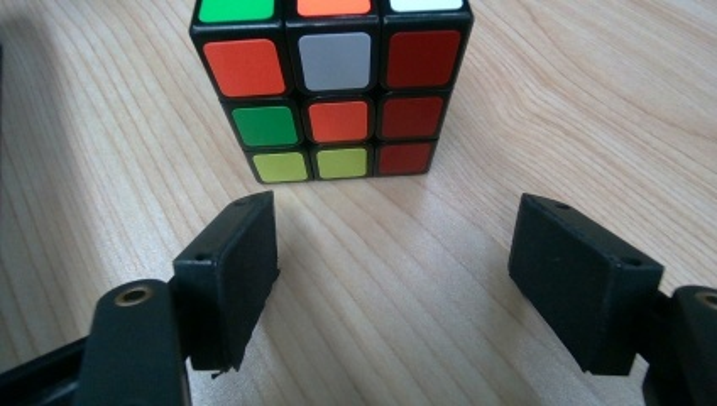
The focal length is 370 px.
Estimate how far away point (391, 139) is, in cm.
9.1
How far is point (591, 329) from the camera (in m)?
0.07
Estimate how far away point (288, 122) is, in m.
0.08
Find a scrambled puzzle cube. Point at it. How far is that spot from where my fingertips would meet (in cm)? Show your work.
Where the fingertips would meet: at (387, 224), depth: about 11.2 cm
Scrambled puzzle cube: at (332, 71), depth: about 7.1 cm
Forward = object depth - fingertip depth = 7.1 - 11.2 = -4.1 cm
Right of the fingertips: about -1.4 cm
Down from the fingertips: about -3.2 cm
Total distance = sqrt(forward^2 + right^2 + down^2) = sqrt((-4.1)^2 + (-1.4)^2 + (-3.2)^2) = 5.4 cm
